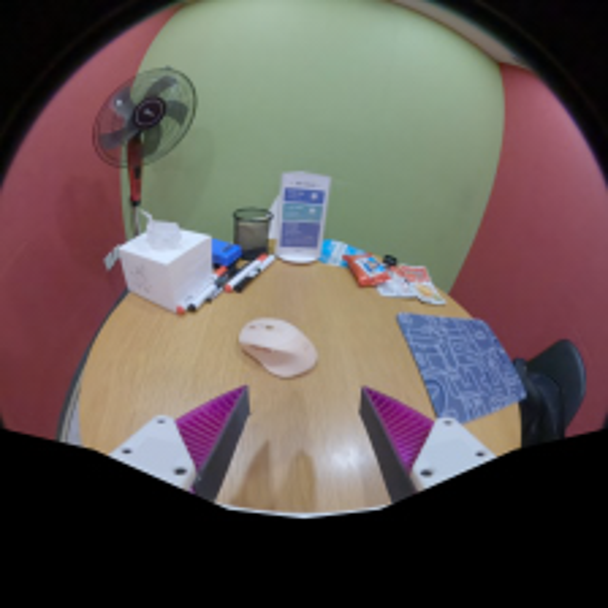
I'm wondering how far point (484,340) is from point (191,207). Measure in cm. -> Approx. 144.9cm.
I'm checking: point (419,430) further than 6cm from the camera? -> Yep.
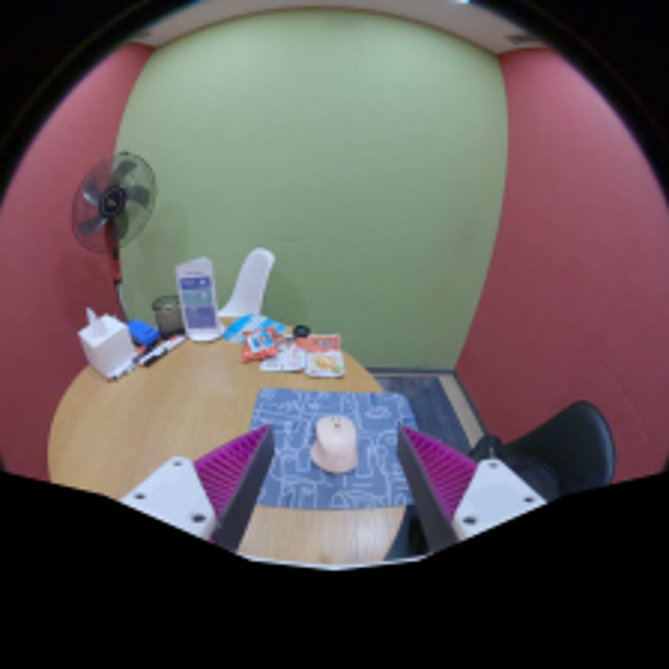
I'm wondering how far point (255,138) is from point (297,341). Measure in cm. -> Approx. 106.6cm.
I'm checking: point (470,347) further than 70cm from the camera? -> Yep.
